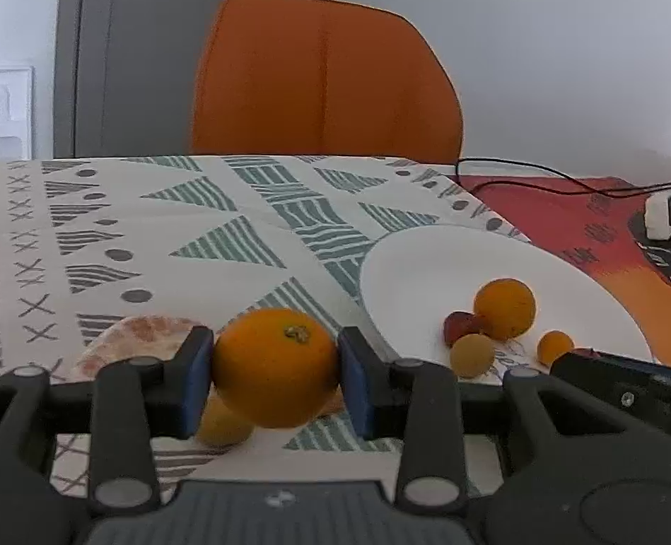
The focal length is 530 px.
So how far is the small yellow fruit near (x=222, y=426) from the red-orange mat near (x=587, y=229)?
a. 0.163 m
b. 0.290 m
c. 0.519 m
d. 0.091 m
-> c
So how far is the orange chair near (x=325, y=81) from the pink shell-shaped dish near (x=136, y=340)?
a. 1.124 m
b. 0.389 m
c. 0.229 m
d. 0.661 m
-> d
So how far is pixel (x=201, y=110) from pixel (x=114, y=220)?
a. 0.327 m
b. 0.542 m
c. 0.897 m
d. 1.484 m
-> a
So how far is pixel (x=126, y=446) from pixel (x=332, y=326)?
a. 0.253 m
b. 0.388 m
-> a
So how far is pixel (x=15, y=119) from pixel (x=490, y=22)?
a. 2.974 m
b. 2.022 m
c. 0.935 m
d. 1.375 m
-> d
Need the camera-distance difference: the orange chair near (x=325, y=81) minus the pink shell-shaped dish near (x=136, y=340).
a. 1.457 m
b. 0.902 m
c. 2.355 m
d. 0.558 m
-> d
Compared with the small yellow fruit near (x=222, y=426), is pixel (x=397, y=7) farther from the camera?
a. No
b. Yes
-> b
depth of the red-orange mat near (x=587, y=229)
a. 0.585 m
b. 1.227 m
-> a
